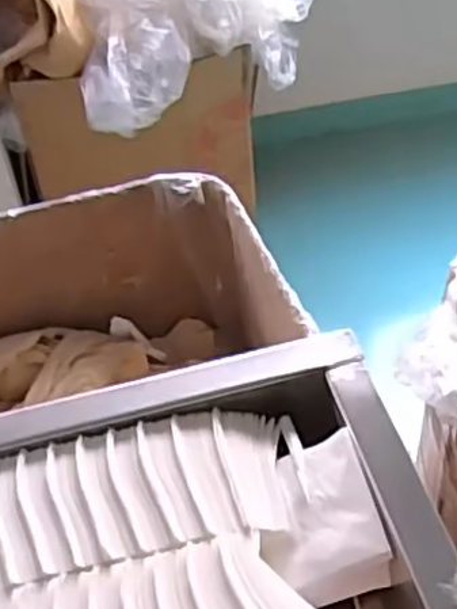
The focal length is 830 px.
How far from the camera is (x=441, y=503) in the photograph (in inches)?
48.91

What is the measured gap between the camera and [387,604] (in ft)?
1.884

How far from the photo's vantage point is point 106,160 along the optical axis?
1.819 metres

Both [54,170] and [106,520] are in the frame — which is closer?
[106,520]

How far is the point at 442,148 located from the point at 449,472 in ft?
6.149

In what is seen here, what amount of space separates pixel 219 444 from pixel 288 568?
9.7 centimetres

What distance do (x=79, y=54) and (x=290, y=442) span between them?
118.0cm

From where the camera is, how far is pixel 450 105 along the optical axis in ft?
8.938

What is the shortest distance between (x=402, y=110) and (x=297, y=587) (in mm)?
2472

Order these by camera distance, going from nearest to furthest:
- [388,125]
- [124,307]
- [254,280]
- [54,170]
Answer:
[254,280] < [124,307] < [54,170] < [388,125]

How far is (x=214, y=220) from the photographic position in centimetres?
112.4

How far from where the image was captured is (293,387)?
605 mm

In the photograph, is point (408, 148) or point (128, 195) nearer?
point (128, 195)

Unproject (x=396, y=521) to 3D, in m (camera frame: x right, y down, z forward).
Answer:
(0.104, 0.135, 0.508)

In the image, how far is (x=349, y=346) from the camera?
0.608 meters

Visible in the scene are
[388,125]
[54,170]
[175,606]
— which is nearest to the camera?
[175,606]

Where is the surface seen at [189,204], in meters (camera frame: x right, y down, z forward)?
(-0.051, -0.131, 1.087)

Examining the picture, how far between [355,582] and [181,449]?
14.5 cm

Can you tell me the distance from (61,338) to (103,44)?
743 mm

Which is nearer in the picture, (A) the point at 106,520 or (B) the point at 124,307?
(A) the point at 106,520

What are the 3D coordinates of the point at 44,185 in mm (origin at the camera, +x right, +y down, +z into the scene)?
(-408, -265, 1862)

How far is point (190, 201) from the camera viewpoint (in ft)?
3.558

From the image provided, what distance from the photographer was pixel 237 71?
5.915 ft
